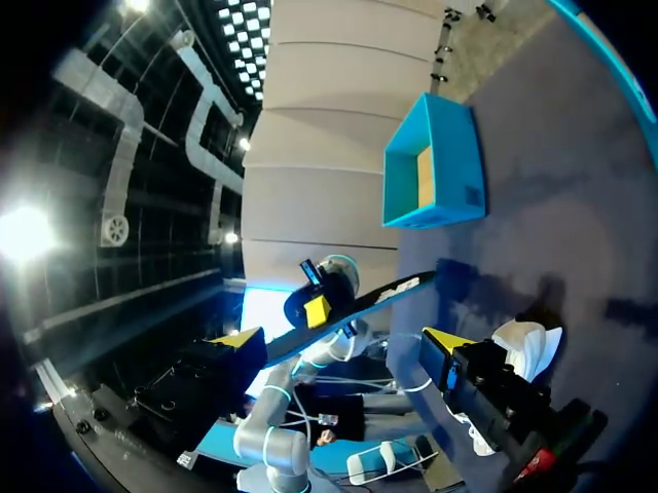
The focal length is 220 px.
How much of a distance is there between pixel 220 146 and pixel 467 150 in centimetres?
585.1

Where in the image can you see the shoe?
(519, 348)

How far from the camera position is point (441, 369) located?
0.248 ft

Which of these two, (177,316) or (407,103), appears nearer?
(407,103)

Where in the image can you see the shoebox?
(432, 164)

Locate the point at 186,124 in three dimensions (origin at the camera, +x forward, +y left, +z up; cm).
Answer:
(300.8, 326.6, 265.8)

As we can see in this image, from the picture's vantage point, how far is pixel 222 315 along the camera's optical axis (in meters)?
5.405

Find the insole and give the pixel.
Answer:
[350, 307]

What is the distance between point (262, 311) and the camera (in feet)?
6.015

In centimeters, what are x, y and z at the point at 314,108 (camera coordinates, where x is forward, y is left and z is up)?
(187.0, 30.9, 149.6)

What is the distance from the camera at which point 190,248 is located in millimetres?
4230

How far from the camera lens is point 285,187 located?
1798mm

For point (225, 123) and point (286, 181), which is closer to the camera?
point (286, 181)

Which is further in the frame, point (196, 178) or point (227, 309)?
point (227, 309)

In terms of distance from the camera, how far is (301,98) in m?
1.781

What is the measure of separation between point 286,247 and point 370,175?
1005 mm

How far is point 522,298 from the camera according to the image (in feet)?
0.923

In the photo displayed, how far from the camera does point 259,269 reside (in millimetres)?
2008

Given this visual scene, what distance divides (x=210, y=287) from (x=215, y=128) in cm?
416.3

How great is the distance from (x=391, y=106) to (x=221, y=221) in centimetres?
518.4
